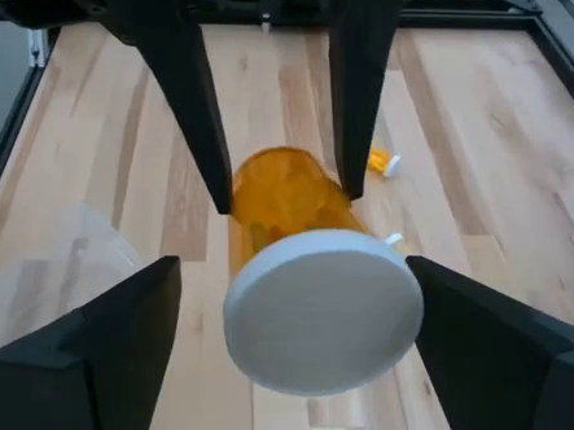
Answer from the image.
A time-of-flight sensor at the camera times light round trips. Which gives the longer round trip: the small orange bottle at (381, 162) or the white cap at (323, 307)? The small orange bottle.
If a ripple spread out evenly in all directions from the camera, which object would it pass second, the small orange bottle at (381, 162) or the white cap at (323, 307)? The small orange bottle.
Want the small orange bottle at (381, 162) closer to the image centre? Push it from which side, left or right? Right.
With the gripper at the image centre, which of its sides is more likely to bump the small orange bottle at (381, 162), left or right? Right.
